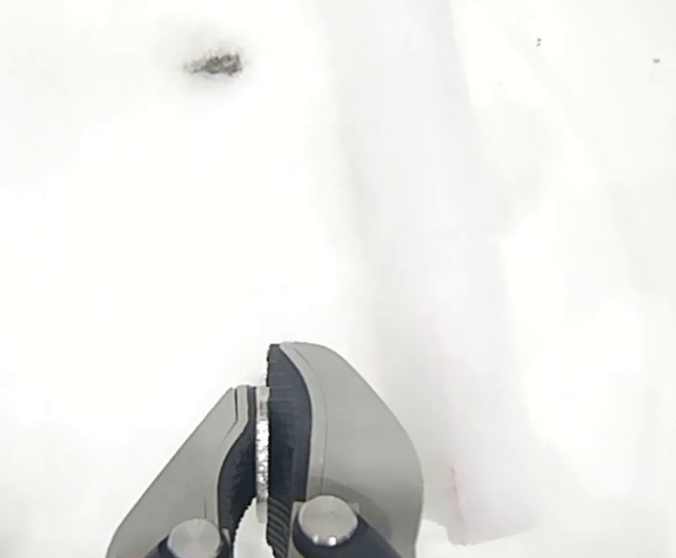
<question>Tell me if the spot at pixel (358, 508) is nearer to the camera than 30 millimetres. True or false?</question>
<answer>False.</answer>
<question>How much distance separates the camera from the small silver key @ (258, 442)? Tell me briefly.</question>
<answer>The distance from the camera to the small silver key @ (258, 442) is 106 millimetres.</answer>
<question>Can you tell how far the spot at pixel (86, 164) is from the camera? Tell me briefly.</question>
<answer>Looking through the camera, the spot at pixel (86, 164) is about 181 millimetres away.</answer>
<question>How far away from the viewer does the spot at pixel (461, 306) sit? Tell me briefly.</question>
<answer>The range from the camera to the spot at pixel (461, 306) is 205 millimetres.</answer>
